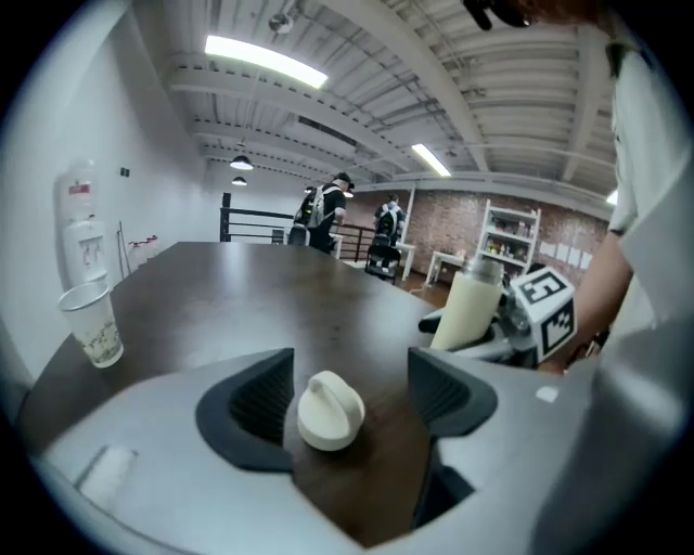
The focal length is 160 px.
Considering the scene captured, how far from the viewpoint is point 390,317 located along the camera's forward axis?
34.9 cm

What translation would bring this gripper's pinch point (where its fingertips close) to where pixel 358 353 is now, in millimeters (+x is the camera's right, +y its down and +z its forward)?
(7, 66, 117)

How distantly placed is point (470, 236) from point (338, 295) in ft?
12.834

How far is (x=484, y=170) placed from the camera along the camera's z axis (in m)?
2.224

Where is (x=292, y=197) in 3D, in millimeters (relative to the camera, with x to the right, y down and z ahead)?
(-2127, -2901, 5744)

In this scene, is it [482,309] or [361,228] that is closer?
[482,309]

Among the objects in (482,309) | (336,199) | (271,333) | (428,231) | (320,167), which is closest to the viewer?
(482,309)

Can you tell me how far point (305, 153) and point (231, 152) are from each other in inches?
98.02

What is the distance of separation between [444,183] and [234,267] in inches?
176.07

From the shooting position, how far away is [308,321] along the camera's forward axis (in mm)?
285

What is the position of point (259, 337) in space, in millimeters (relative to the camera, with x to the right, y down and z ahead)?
(-131, 95, 216)

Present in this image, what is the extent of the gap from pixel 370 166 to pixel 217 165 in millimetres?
5022

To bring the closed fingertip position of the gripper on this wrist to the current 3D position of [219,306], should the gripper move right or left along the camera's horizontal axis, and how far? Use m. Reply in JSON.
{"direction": "left", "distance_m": 0.248}

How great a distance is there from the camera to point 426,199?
375.4cm

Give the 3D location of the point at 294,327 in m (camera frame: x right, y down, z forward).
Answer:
(-0.090, 0.091, 0.259)

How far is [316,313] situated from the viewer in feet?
1.032

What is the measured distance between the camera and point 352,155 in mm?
3272

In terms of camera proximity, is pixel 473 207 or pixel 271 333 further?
pixel 473 207

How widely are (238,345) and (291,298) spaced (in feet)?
0.563

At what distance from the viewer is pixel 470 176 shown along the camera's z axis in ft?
8.625

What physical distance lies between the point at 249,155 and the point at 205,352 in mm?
6177

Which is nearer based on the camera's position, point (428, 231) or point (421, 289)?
point (421, 289)

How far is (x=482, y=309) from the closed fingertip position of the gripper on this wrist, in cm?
14.1

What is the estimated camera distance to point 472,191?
9.502 feet

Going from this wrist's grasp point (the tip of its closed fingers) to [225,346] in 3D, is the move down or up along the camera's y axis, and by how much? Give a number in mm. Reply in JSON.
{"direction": "down", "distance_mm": 44}

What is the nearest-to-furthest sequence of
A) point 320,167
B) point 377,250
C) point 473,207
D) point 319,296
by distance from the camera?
point 319,296 → point 377,250 → point 473,207 → point 320,167

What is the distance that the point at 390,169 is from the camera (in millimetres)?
3939
